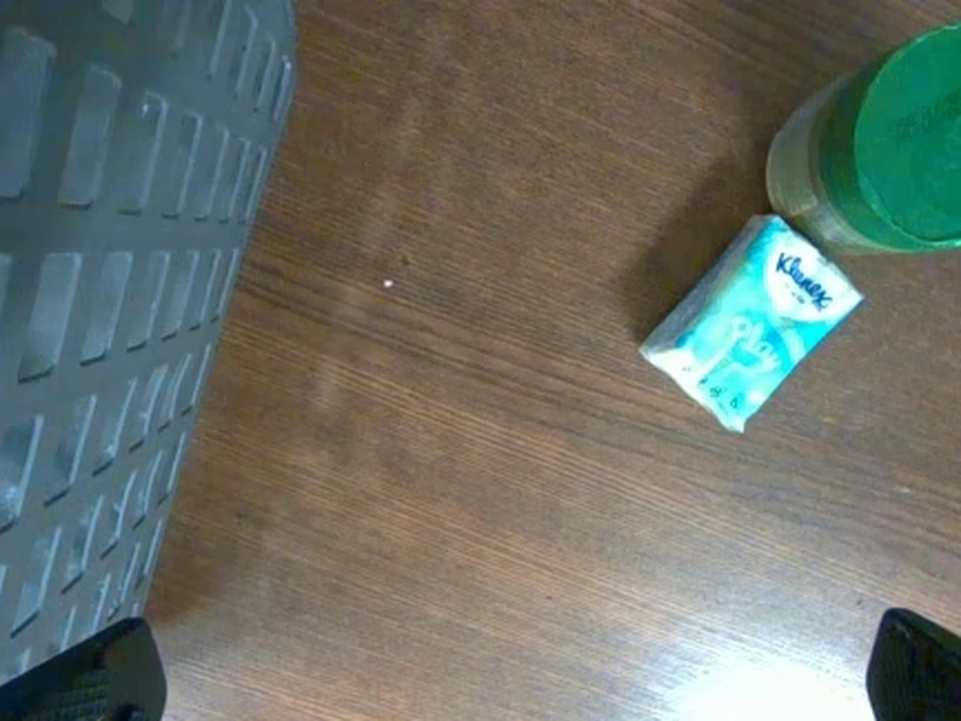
gripper advance to level with the green-lidded jar near 915,163: 6.2 inches
gripper advance to level with the mint-green packet near 769,302: 7.7 inches
range to the grey basket near 47,131 from gripper tips: 4.6 inches
the mint-green packet near 769,302 lateral offset: Right: 3.8 inches
